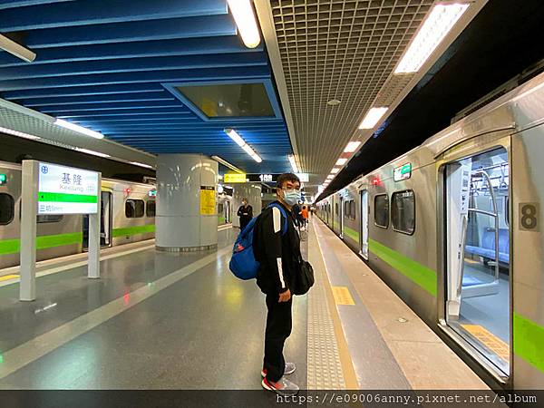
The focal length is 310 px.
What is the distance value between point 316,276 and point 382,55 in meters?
3.88

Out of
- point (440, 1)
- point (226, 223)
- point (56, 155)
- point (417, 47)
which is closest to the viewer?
point (440, 1)

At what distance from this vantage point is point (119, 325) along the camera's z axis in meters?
3.41

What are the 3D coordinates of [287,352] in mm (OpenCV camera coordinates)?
(146, 1361, 2826)

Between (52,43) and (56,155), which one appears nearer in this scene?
(52,43)

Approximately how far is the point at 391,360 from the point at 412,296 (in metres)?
1.74

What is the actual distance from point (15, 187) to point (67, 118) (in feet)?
6.11

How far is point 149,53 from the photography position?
3.58 meters

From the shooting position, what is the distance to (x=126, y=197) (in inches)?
407

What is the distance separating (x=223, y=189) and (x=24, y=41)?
21628 millimetres

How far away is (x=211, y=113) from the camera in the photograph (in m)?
5.86

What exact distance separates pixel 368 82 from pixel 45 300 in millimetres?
5290

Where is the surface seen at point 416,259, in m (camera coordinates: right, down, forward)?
(1.83, 0.70, 3.88)

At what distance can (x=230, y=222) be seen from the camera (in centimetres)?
2545

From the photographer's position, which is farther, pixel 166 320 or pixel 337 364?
pixel 166 320

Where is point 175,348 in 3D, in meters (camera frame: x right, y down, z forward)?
(-0.90, 1.35, 2.88)

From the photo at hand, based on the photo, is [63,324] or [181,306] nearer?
[63,324]

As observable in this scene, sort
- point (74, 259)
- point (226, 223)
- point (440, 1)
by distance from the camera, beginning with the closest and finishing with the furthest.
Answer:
1. point (440, 1)
2. point (74, 259)
3. point (226, 223)

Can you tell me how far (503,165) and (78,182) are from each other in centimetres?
730

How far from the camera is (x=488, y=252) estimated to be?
23.7 feet

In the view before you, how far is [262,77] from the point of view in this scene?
13.4 ft

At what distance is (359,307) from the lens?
3980 millimetres

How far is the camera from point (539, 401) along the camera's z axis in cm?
179
